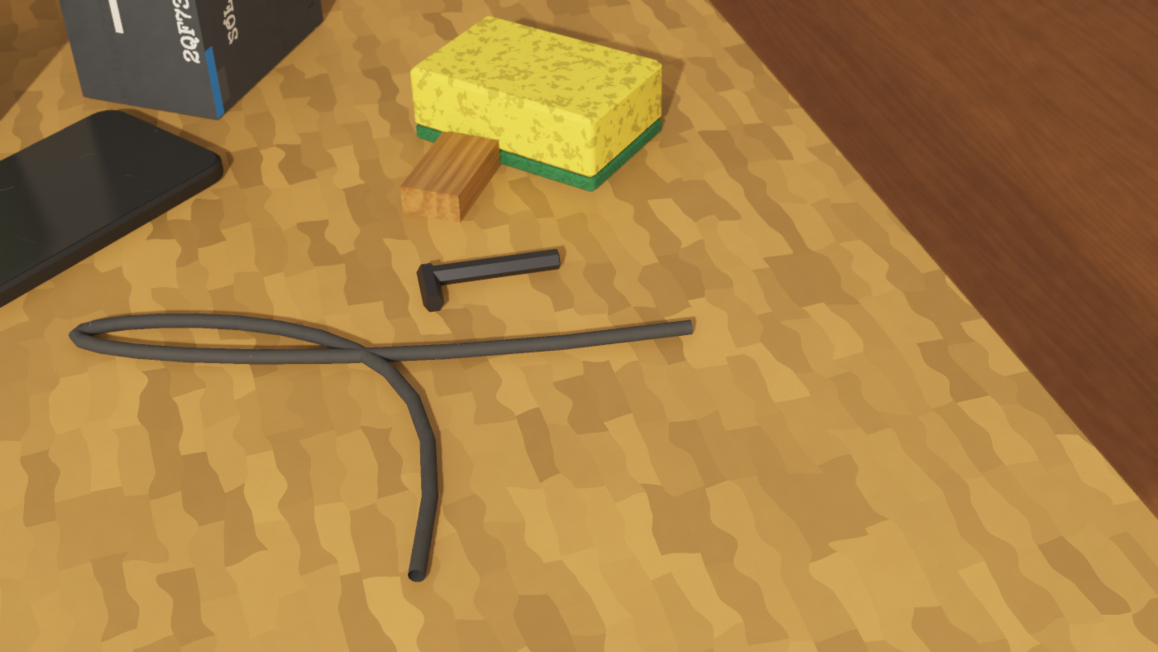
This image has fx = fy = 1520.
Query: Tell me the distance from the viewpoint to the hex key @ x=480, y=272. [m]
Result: approximately 0.541 m
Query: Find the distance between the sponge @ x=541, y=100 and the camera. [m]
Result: approximately 0.582 m
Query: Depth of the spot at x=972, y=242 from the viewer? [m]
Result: approximately 2.022 m
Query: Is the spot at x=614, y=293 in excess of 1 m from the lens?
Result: nope
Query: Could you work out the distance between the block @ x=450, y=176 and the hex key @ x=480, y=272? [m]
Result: approximately 0.055 m
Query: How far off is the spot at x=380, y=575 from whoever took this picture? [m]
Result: approximately 0.432 m
